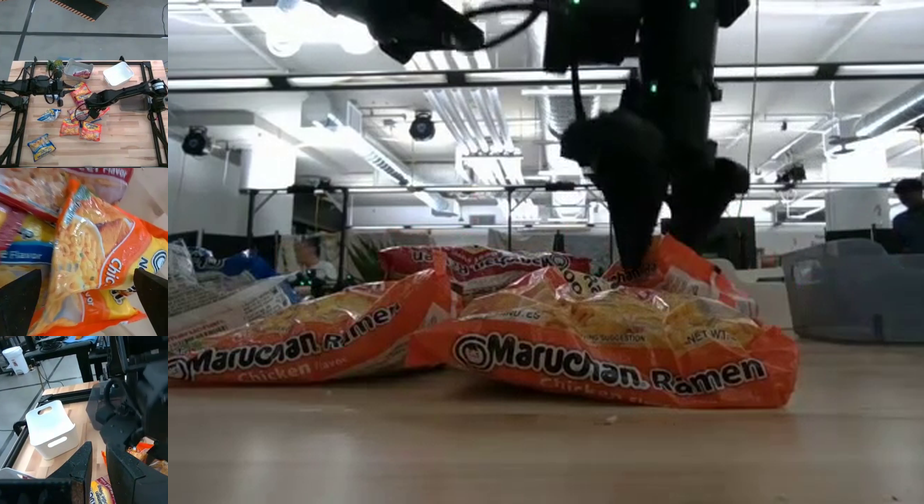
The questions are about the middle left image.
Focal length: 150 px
> What's the z-distance of the orange chicken packet near 101,261 from the camera? I need it in centimeters. Digits only.
10.6
> how much do we translate the arm in the plane perpendicular to the gripper's axis to target the orange chicken packet near 101,261
I need it in centimeters. Digits only. Use signs: + is left and up.
-0.6, 1.2
